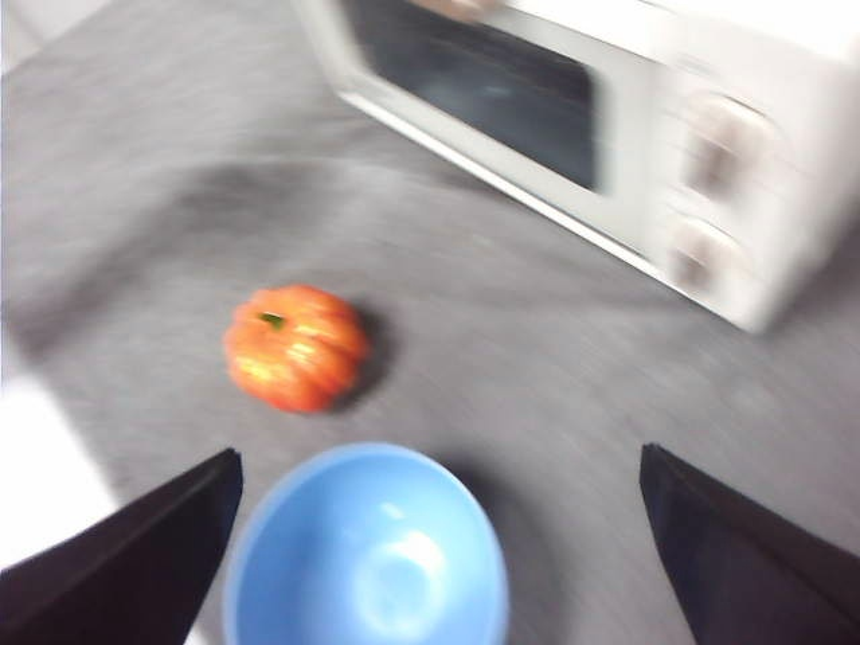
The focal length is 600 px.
The pumpkin located at (294, 346) would linger in the frame longest under a pan in which direction, left or right?
=> left
In the picture, if the pumpkin located at (294, 346) slid a little to the left, would the sideways gap between the pumpkin located at (294, 346) and the steamer located at (565, 121) widen?
=> yes
